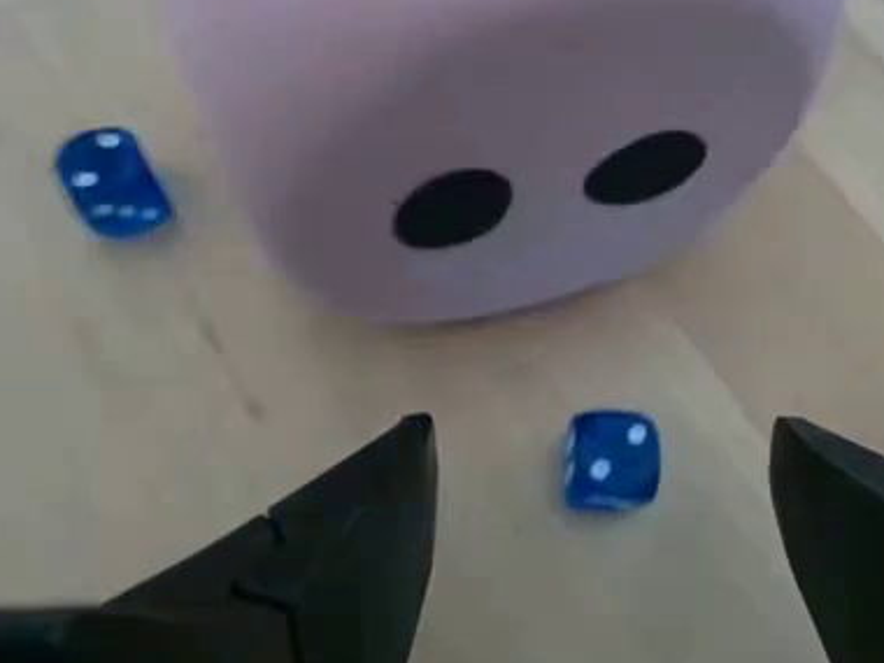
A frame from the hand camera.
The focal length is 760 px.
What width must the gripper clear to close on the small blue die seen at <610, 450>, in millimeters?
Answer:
15 mm
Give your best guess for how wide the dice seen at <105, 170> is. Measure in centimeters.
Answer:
1.4 cm
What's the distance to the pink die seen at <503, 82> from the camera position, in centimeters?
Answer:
7.8 cm
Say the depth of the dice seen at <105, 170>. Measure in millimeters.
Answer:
129 mm
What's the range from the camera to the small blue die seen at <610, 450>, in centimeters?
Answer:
12.0 cm
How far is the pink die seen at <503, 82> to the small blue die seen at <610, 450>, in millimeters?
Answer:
64 mm
